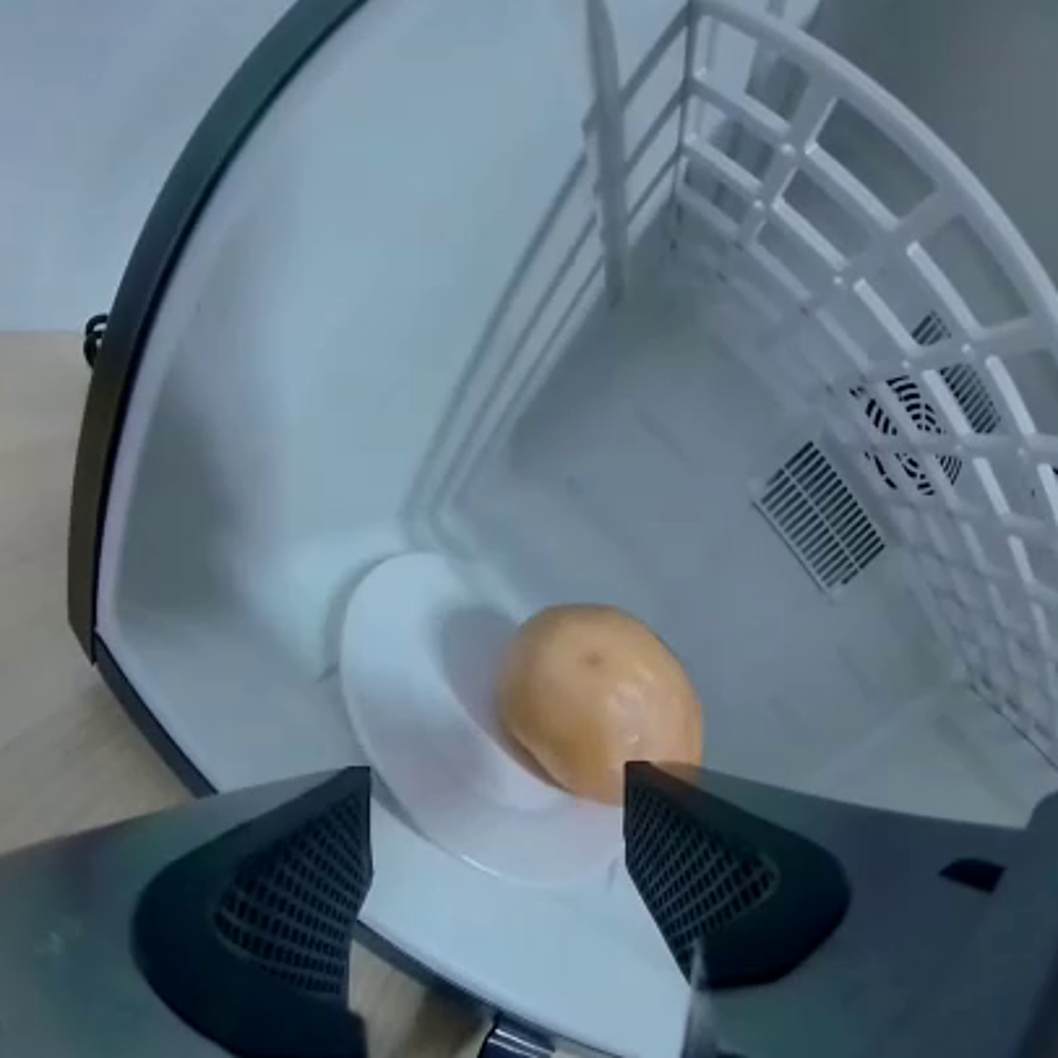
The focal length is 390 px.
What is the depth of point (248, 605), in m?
0.107
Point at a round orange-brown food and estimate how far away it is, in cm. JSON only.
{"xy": [592, 697], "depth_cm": 12.6}
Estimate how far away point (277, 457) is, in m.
0.087
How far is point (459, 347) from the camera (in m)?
0.109
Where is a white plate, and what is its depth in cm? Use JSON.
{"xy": [426, 644], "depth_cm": 15.2}
